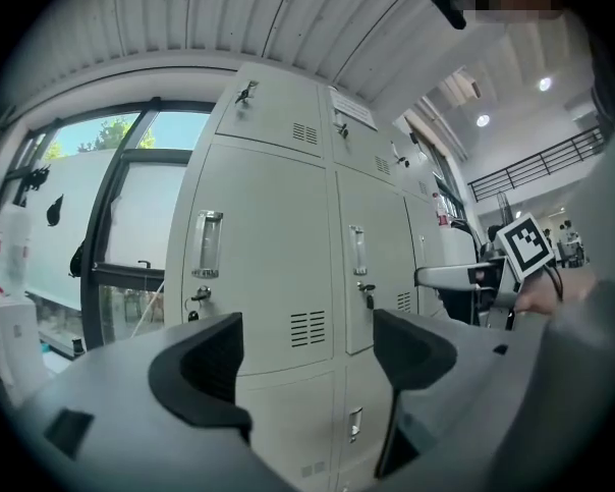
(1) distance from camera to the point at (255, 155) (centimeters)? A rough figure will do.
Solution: 28 cm.
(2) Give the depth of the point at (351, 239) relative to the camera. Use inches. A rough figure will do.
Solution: 13 in.
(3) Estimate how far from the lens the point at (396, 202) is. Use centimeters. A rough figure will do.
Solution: 45 cm.
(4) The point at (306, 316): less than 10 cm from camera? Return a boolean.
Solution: False
